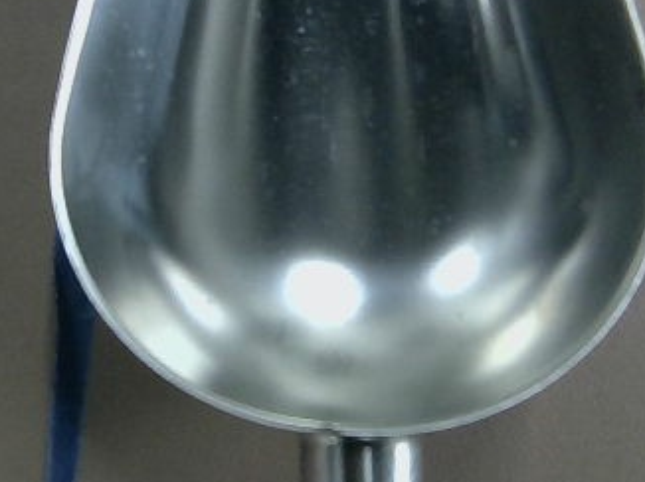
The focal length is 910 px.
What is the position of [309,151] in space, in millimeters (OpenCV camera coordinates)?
(-2, -17, 175)

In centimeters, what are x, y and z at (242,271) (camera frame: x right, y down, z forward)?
(-1.5, 0.6, 16.7)

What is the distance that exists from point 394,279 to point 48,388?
73mm

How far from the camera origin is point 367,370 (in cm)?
16.1

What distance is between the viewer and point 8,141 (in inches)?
7.29

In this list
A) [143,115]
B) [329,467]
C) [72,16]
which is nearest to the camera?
[329,467]

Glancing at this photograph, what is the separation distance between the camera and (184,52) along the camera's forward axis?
17.2 cm

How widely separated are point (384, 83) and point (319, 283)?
0.04m

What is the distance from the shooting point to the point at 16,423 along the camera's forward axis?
182 mm

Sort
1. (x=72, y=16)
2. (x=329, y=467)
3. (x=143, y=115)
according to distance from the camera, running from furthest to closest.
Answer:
1. (x=72, y=16)
2. (x=143, y=115)
3. (x=329, y=467)

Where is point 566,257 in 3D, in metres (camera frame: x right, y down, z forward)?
(0.046, 0.003, 0.177)

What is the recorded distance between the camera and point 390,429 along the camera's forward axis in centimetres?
13.6

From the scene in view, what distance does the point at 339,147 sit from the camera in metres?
0.18

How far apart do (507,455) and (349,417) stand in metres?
0.05

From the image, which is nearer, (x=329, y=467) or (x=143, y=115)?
(x=329, y=467)

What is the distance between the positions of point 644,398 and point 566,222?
0.136 feet

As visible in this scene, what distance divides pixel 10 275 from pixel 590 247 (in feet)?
0.38

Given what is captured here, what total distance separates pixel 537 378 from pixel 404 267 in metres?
0.03

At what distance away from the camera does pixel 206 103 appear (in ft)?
0.57

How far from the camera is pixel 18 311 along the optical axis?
18.3 centimetres

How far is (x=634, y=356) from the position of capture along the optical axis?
0.19m
